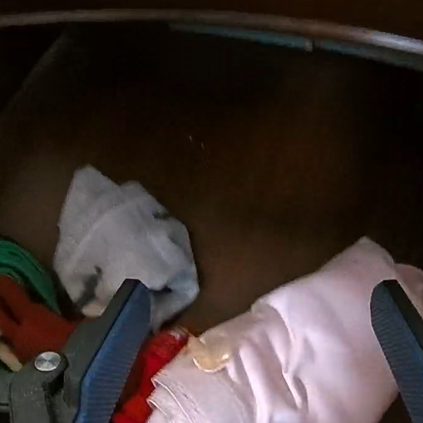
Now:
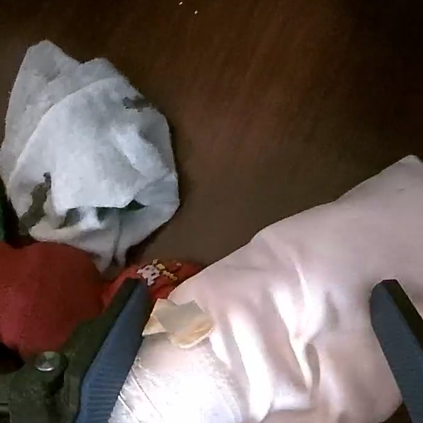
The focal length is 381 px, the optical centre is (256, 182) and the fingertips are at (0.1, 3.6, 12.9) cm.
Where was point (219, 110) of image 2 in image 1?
[225, 219]
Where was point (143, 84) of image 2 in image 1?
[166, 201]
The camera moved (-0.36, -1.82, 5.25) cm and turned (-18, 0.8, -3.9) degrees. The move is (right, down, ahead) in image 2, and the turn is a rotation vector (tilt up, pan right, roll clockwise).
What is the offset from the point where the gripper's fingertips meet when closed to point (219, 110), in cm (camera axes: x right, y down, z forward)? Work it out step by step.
In image 1: (225, 219)
Lens distortion: too large to triangulate
Depth by eye ≈ 15.5 cm
Right of the camera = (x - centre x) × depth / focal length = (219 - 256) × 15.5 / 381 = -1.5 cm
Down from the camera = (y - centre y) × depth / focal length = (110 - 182) × 15.5 / 381 = -2.9 cm
From the fingertips = (right, down, depth) - fingertips = (-1.5, -2.9, 15.5) - (0.1, 3.6, 12.9) = (-1.6, -6.5, 2.6) cm
Between the fingers? no
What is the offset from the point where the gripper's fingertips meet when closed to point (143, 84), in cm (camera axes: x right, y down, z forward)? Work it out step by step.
In image 1: (166, 201)
Lens distortion: too large to triangulate
Depth by eye ≈ 16.1 cm
Right of the camera ≈ -5.1 cm
Down from the camera ≈ -4.4 cm
From the fingertips = (right, down, depth) - fingertips = (-5.1, -4.4, 16.1) - (0.1, 3.6, 12.9) = (-5.2, -8.0, 3.2) cm
Between the fingers? no
